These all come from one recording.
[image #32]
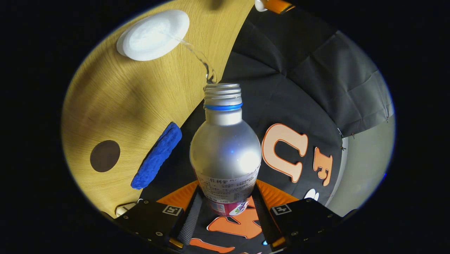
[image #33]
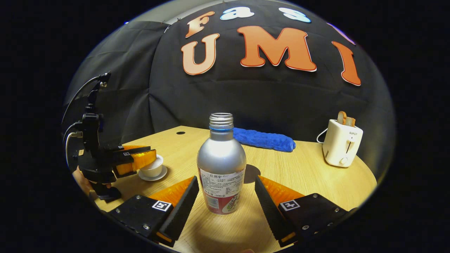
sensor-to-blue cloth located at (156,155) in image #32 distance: 31 cm
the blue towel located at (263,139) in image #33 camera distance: 44 cm
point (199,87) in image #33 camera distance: 56 cm
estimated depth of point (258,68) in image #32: 52 cm
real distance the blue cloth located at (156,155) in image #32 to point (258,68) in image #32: 66 cm
